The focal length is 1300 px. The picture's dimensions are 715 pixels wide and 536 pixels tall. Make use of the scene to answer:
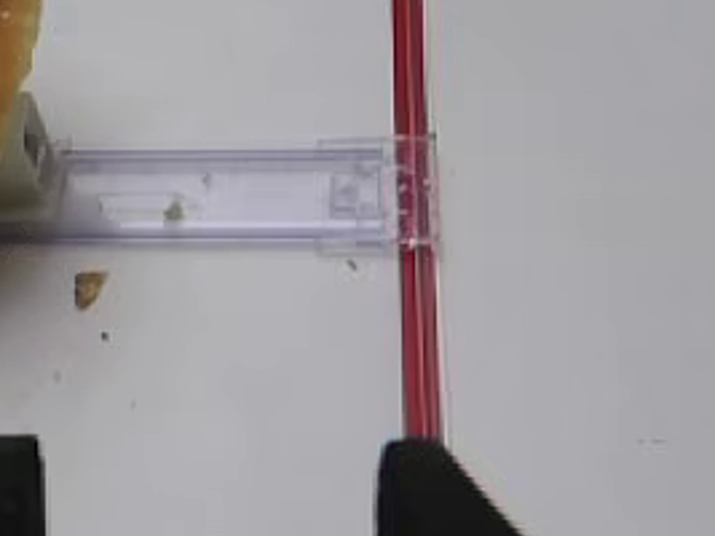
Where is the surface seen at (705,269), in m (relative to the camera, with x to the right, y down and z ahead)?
(0.099, 0.000, 0.389)

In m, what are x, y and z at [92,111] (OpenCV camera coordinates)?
(-0.087, -0.051, 0.420)

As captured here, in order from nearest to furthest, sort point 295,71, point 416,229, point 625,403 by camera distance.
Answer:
point 625,403
point 416,229
point 295,71

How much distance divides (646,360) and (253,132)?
0.450 feet

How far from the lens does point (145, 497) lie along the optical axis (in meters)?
0.352

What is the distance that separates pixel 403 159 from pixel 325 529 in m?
0.121

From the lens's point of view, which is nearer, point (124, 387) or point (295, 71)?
point (124, 387)

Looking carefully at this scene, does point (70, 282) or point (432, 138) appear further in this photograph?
point (432, 138)

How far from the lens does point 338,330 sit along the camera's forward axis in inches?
14.90

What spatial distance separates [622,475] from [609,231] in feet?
0.248

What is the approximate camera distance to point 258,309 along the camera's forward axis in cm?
38.2

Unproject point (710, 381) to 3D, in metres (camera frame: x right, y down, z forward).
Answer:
(0.095, 0.030, 0.371)

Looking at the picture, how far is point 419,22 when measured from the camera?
1.442 ft

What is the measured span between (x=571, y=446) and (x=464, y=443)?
0.028m

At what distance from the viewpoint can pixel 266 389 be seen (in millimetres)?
369

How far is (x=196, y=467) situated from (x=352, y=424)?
0.144ft

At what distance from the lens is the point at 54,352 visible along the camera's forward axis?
0.374m

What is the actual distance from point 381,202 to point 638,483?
0.109m

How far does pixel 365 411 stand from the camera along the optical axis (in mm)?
366

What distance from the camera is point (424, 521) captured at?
101 mm

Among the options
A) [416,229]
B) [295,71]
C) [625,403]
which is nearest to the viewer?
[625,403]

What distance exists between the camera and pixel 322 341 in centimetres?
37.6

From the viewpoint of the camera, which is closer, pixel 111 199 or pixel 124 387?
pixel 124 387
